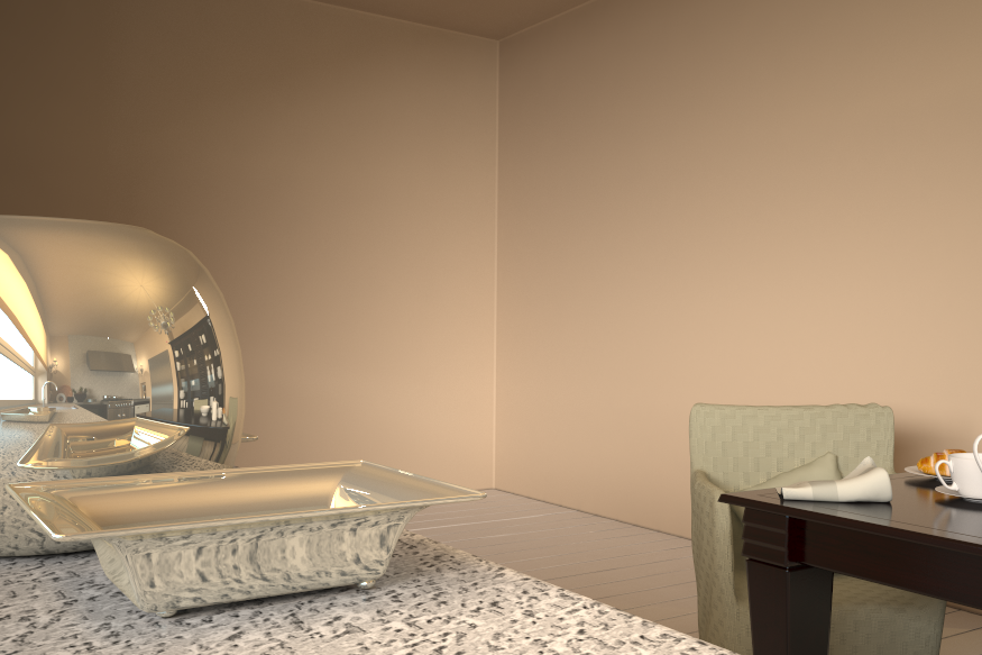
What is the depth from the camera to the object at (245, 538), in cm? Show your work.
Edge pixels: (36, 523), (481, 496)
True span across the view ≈ 22.7 cm
Apparent span = √((481 − 36)² + (523 − 496)²) = 446 px
Focal length ≈ 990 px
Depth = focal length × true span / apparent span = 990 × 22.7 / 446 = 50.4 cm
